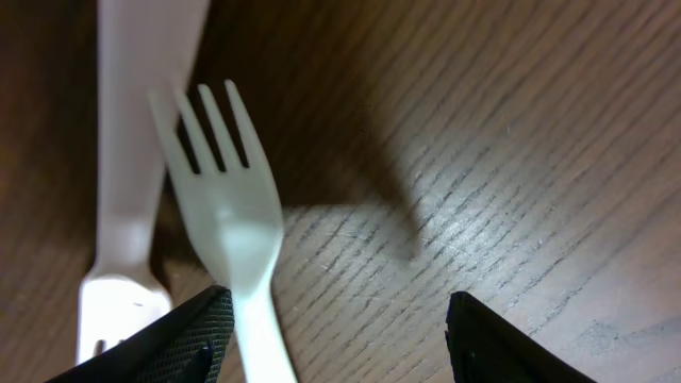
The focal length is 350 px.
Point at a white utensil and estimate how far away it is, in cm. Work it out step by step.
Pixel: (230, 206)
Endpoints: (194, 246), (282, 219)
Apparent size = sqrt((282 - 194)^2 + (246 - 219)^2) = 92 px
Actual size ≈ 2.8 cm
Distance from the camera = focal length * actual size / apparent size = 350 * 2.8 / 92 = 10.7 cm
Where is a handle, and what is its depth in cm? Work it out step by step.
Pixel: (266, 362)
Endpoints: (238, 343), (280, 332)
Apparent size = sqrt((280 - 238)^2 + (343 - 332)^2) = 43 px
Actual size ≈ 1.4 cm
Distance from the camera = focal length * actual size / apparent size = 350 * 1.4 / 43 = 11.4 cm
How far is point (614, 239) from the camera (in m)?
0.11
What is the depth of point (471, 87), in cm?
8.8
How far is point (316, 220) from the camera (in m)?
0.10
